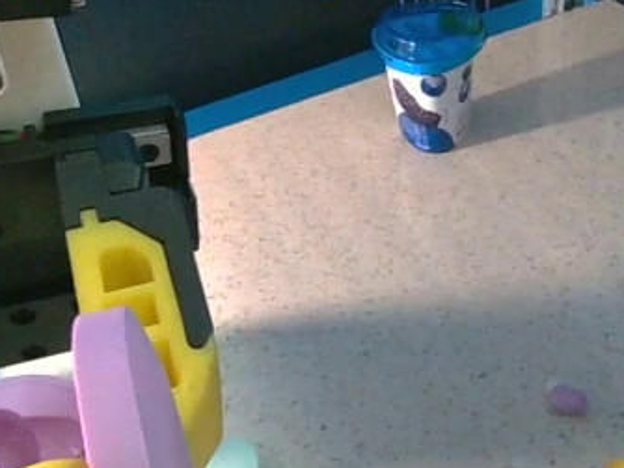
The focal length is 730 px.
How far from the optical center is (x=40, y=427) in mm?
135

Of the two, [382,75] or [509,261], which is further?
[382,75]

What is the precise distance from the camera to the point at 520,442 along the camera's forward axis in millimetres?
421

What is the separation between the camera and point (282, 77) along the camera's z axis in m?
0.82

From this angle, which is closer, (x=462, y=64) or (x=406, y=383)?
(x=406, y=383)

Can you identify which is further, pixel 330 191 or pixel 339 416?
pixel 330 191

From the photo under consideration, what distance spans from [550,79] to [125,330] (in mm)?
680

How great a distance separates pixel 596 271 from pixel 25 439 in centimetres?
45.4

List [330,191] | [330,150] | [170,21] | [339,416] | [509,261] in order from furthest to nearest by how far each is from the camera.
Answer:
1. [170,21]
2. [330,150]
3. [330,191]
4. [509,261]
5. [339,416]

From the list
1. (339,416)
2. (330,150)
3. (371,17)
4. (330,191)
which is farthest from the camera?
(371,17)

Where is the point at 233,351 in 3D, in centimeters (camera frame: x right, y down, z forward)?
(-5.4, 8.2, 51.3)

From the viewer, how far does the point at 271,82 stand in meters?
0.82

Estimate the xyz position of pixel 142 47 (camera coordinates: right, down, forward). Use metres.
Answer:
(-0.172, -0.190, 0.747)

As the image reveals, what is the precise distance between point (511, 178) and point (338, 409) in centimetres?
26.2

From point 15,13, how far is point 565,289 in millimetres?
435

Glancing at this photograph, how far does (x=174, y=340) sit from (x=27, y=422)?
0.103 ft

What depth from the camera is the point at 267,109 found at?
78.1 centimetres

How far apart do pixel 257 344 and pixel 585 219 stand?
0.27 m

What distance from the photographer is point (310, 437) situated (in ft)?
1.47

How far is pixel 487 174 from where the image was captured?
0.62m

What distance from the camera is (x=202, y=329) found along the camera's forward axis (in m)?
0.15

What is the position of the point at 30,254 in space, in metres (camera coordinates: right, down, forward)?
(-0.071, 0.005, 0.186)

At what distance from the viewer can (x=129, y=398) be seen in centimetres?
10.2
